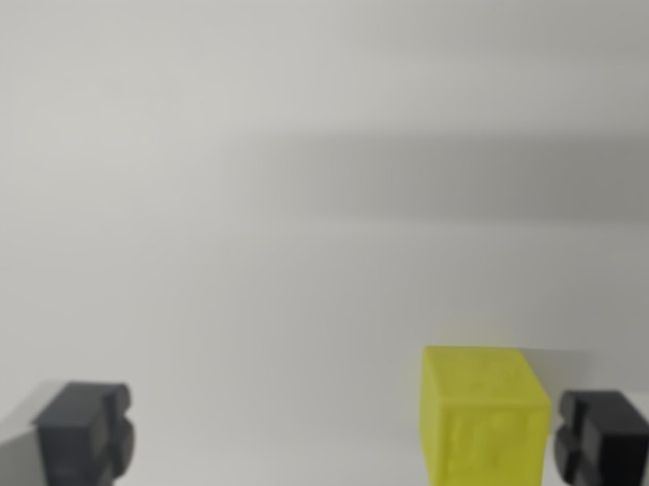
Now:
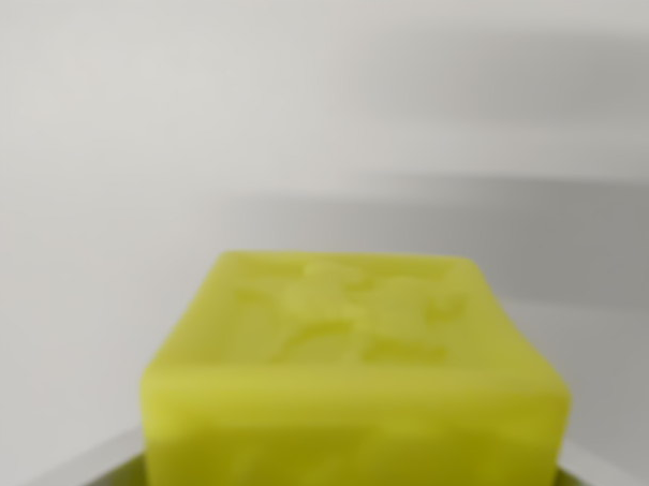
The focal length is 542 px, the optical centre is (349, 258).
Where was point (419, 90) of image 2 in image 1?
[526, 288]
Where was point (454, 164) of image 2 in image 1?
[553, 340]
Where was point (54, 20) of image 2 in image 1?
[246, 248]
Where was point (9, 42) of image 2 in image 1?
[210, 264]
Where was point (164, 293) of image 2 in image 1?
[320, 437]
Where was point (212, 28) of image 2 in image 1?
[367, 250]
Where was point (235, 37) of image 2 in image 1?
[384, 255]
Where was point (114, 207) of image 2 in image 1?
[284, 377]
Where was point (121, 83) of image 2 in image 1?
[295, 289]
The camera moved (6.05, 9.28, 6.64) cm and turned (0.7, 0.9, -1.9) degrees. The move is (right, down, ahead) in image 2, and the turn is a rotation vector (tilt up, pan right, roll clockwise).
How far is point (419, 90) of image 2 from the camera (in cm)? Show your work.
Same point in image 1: (526, 288)
Lens distortion: small
With the camera's turn undone = (526, 288) rotated by (-0.7, -0.9, 1.9) degrees = (516, 300)
Parallax in y = 300 - 90 = 210 px
Pixels from centre = 300 - 258 = 42 px
Depth = (focal length · move down - pixels from centre · move ahead) / parallax = (542 · 9.28 - 42 · 6.64) / 210 = (5029.76 - 278.88) / 210 = 4750.88 / 210 = 22.6 cm
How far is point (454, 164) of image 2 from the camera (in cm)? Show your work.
Same point in image 1: (553, 340)
Lens distortion: small
With the camera's turn undone = (553, 340) rotated by (-0.7, -0.9, 1.9) degrees = (541, 353)
Parallax in y = 353 - 164 = 189 px
Pixels from centre = 353 - 258 = 95 px
Depth = (focal length · move down - pixels from centre · move ahead) / parallax = (542 · 9.28 - 95 · 6.64) / 189 = (5029.76 - 630.8) / 189 = 4398.96 / 189 = 23.3 cm
